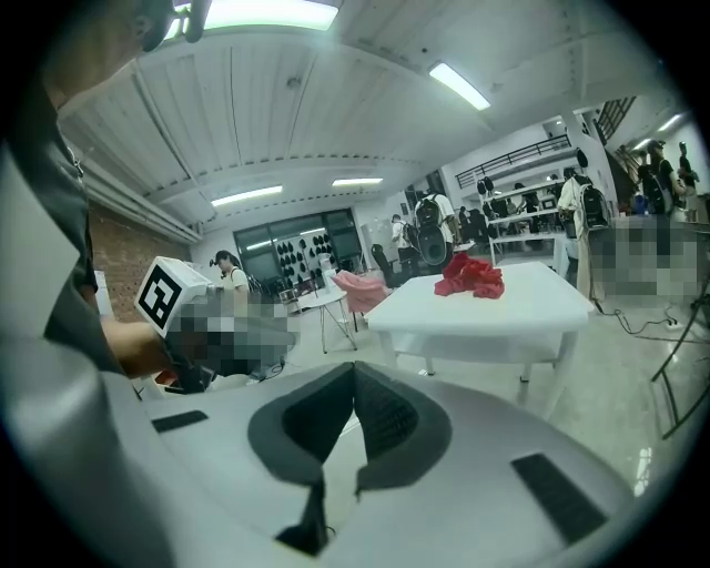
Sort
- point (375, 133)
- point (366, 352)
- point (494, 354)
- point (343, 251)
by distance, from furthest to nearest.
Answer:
1. point (343, 251)
2. point (375, 133)
3. point (366, 352)
4. point (494, 354)

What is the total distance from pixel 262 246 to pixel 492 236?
5359 mm

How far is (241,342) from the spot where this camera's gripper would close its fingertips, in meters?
0.13

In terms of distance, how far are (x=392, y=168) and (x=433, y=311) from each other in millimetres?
3975

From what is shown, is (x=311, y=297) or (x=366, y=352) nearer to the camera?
(x=366, y=352)

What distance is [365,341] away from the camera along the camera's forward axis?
2.03 m

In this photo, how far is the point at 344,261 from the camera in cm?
520.7

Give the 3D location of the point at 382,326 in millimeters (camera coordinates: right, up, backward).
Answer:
(115, -180, -646)

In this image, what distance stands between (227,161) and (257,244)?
8.636 ft

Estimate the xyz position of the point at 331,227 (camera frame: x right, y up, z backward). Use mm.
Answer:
(-683, 1647, -4999)

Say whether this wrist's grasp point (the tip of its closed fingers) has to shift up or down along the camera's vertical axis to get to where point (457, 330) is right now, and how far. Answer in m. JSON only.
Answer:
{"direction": "down", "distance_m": 0.095}

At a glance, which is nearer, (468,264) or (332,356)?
(468,264)

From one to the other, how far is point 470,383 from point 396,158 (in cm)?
412.2

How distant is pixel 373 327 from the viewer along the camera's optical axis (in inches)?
26.61

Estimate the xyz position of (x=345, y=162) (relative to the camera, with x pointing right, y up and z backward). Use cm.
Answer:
(-14.5, 223.9, -276.4)

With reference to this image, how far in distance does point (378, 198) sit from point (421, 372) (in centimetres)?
536.4

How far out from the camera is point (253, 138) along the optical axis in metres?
1.55

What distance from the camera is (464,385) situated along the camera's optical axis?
942 millimetres

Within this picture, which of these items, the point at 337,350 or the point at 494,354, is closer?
the point at 494,354

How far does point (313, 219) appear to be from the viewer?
4.77 m

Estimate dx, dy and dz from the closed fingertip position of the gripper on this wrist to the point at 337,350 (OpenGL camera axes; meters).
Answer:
(-0.188, -0.811, -1.903)

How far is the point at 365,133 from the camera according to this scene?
216.4 centimetres

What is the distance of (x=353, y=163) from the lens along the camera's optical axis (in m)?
2.84

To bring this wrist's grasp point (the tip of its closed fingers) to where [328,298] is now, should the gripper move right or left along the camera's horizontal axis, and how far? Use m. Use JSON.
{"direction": "left", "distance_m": 0.270}

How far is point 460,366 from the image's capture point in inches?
44.18

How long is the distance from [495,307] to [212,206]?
14.258ft

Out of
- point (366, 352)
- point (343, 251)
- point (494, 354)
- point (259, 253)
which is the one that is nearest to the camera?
point (494, 354)
